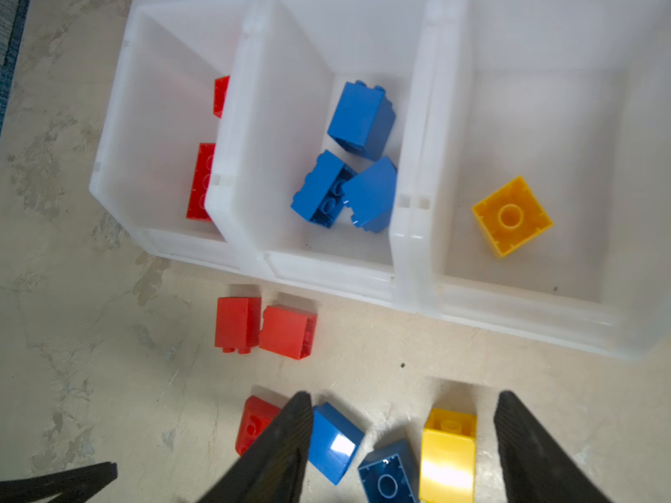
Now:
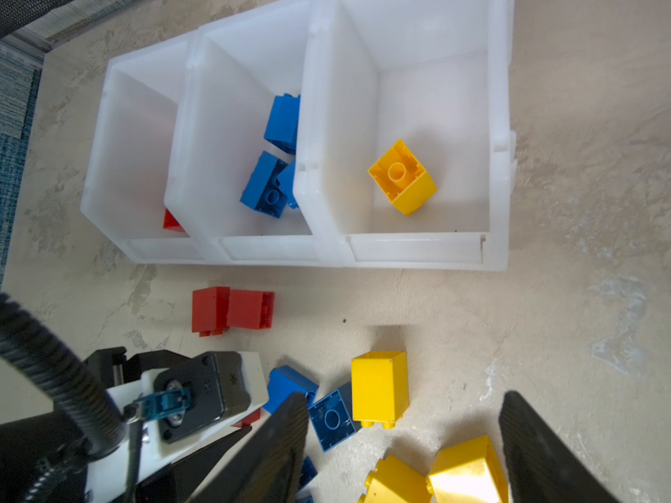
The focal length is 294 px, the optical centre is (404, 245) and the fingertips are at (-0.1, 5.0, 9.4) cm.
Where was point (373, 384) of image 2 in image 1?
[448, 463]
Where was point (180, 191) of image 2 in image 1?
[228, 194]
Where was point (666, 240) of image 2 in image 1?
out of view
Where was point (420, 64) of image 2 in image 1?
[529, 72]
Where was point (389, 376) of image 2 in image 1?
[470, 459]
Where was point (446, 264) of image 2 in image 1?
[559, 340]
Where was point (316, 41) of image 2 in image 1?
[434, 32]
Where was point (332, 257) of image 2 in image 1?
[411, 304]
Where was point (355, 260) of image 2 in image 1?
[440, 313]
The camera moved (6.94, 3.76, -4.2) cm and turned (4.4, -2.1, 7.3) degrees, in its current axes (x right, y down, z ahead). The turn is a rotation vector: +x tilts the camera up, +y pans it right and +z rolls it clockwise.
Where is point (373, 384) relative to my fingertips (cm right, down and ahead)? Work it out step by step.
In image 1: (448, 463)
Lens distortion: small
Corrected for the turn = (448, 463) rotated by (-4.4, 2.1, -7.3) degrees = (493, 493)
Shift in x = 493 - 373 = 120 px
Pixels from centre = 493 - 404 = 89 px
Depth = (focal length · move right - pixels from centre · move ahead) / shift = (294 · 6.94 - 89 · (-4.2)) / 120 = (2040.36 - (-373.8)) / 120 = 2414.16 / 120 = 20.1 cm
Right of the camera ≈ -2.1 cm
Down from the camera ≈ 8.9 cm
Offset = (right, down, depth) - fingertips = (-2.1, 8.9, 20.1) - (-0.1, 5.0, 9.4) = (-2.0, 3.9, 10.7) cm
Is that point where the fingertips would close? no
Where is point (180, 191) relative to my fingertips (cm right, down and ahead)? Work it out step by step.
In image 1: (228, 194)
Lens distortion: small
Corrected for the turn = (228, 194) rotated by (-4.4, 2.1, -7.3) degrees = (240, 239)
Shift in x = 240 - 180 = 60 px
Pixels from centre = 240 - 404 = -164 px
Depth = (focal length · move right - pixels from centre · move ahead) / shift = (294 · 6.94 - (-164) · (-4.2)) / 60 = (2040.36 - 688.8) / 60 = 1351.56 / 60 = 22.5 cm
Right of the camera ≈ -17.2 cm
Down from the camera ≈ -3.9 cm
Offset = (right, down, depth) - fingertips = (-17.2, -3.9, 22.5) - (-0.1, 5.0, 9.4) = (-17.1, -8.9, 13.1) cm
Is that point where the fingertips would close? no
